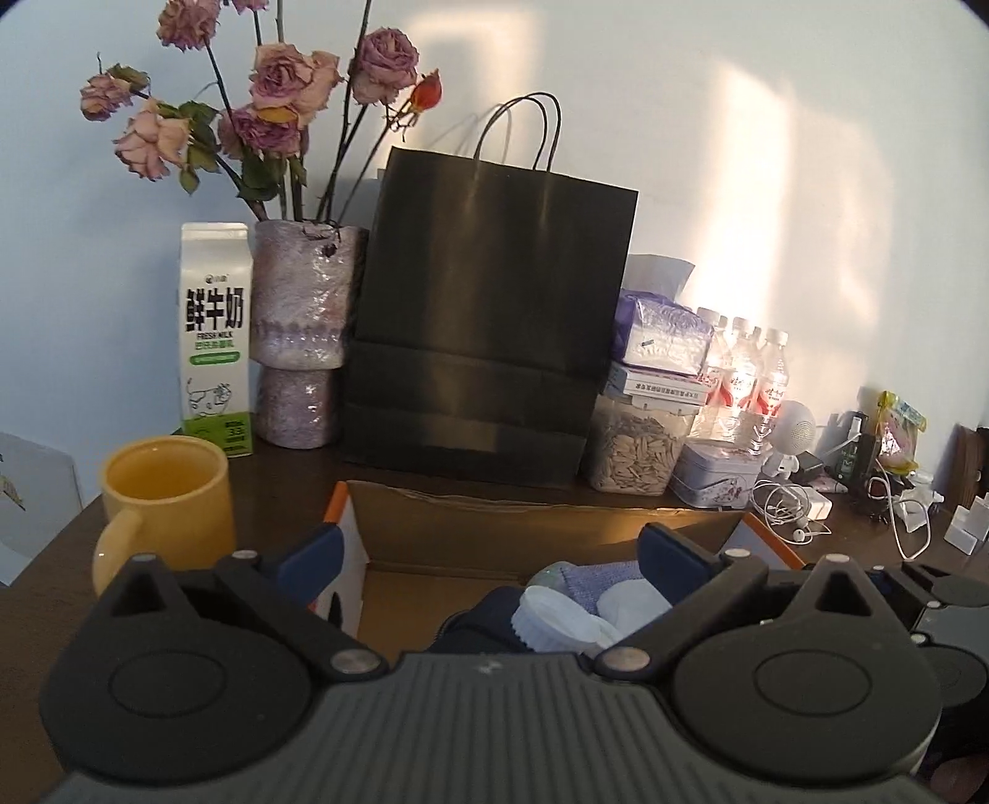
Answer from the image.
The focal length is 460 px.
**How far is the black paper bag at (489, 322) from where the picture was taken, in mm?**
Around 452 mm.

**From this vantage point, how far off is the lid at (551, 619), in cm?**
Approximately 18.8 cm.

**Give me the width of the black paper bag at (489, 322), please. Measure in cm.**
That'd be about 25.8 cm.

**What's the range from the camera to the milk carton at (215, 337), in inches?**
The milk carton at (215, 337) sits about 14.7 in away.

